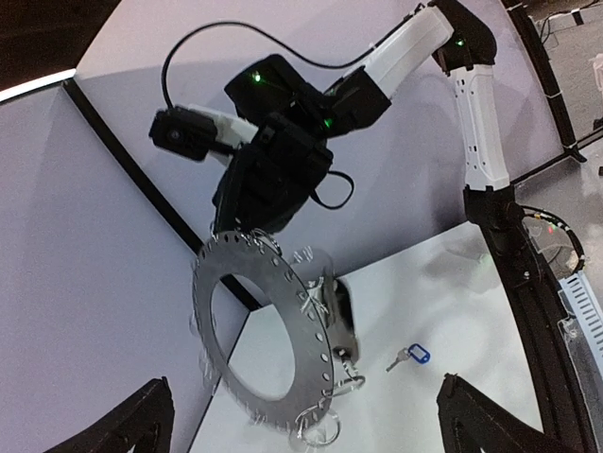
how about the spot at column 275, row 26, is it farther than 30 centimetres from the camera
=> yes
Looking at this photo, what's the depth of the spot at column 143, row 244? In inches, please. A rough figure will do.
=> approximately 32 inches
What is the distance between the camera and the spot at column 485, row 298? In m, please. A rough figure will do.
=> approximately 0.48 metres
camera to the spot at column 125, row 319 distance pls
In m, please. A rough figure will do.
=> approximately 0.67 metres
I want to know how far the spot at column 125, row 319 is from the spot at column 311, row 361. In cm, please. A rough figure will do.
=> approximately 68 centimetres
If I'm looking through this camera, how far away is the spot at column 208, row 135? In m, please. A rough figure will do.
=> approximately 0.25 metres
